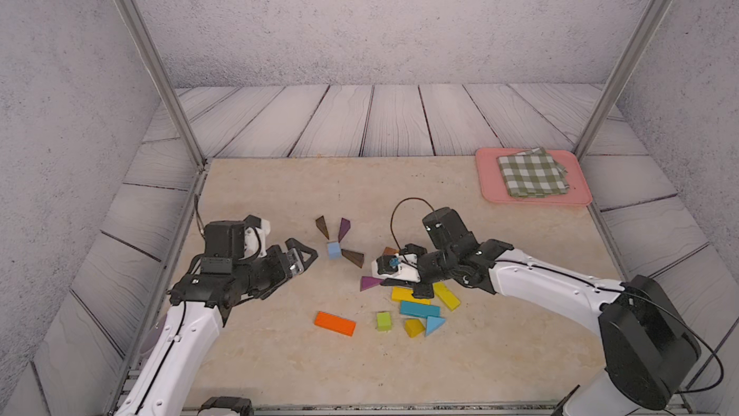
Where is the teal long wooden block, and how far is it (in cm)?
(410, 309), 91.9 cm
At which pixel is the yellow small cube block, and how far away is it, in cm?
(414, 328), 87.4 cm
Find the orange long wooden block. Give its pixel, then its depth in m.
(323, 320), 0.915 m
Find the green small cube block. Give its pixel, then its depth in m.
(384, 320), 0.880 m
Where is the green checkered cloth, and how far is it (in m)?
(530, 172), 1.180 m
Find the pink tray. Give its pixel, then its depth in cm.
(490, 173), 119.9 cm
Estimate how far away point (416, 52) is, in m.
1.012
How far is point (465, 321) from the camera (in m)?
0.905
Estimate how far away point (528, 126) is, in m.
1.185
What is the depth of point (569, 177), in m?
1.179
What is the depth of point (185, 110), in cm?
113.4
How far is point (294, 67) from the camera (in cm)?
104.8
